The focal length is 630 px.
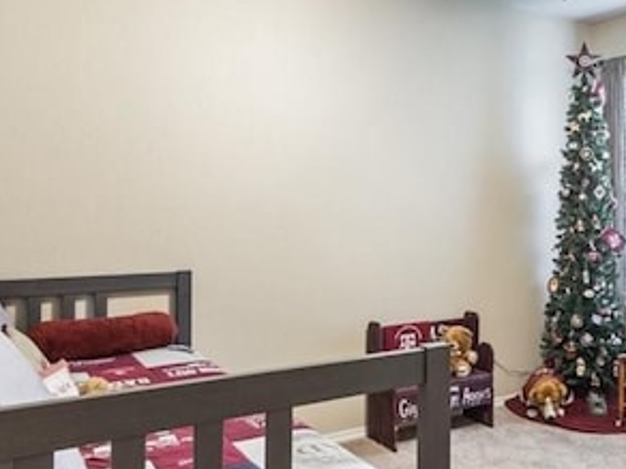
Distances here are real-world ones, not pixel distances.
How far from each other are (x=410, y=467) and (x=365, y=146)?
1676 millimetres

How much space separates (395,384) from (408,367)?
0.14 ft

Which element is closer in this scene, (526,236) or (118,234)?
(118,234)

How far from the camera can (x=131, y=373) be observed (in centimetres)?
250

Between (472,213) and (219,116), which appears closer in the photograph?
(219,116)

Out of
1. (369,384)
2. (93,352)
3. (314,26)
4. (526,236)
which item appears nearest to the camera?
(369,384)

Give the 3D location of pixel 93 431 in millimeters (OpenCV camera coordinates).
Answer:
(-308, 289, 1032)

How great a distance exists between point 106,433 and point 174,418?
10 centimetres

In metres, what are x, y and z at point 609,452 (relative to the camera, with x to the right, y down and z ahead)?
(1.46, 1.09, 2.90)

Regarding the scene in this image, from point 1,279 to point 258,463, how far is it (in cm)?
169

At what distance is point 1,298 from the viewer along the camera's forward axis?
283cm

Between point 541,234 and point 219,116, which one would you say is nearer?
point 219,116

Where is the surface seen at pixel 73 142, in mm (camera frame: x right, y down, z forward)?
(-962, -391, 2953)

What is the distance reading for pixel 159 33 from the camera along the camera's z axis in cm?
307

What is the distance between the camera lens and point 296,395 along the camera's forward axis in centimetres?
116

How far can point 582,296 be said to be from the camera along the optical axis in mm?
3521

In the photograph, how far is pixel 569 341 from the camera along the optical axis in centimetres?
356

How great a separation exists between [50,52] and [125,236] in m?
0.81

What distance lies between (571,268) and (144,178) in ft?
7.77

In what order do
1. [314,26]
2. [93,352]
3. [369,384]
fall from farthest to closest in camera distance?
[314,26] → [93,352] → [369,384]

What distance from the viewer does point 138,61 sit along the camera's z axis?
304cm

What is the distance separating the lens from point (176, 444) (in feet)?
5.78

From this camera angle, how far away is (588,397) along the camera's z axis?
3.53 m
